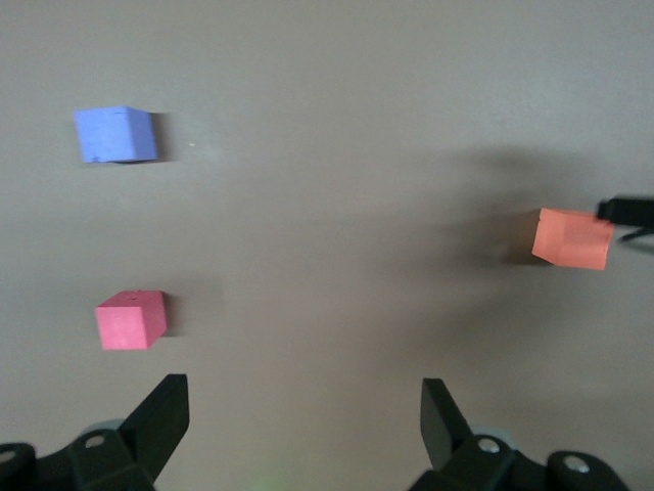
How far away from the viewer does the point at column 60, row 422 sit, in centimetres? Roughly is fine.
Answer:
61
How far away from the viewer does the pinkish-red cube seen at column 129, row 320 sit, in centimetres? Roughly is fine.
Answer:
50
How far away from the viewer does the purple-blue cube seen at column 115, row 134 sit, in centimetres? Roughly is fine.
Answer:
45
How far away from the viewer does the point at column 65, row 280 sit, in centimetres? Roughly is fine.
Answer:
55
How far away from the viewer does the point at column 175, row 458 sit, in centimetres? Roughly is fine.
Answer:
62
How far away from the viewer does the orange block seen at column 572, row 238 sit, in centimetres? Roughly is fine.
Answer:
46
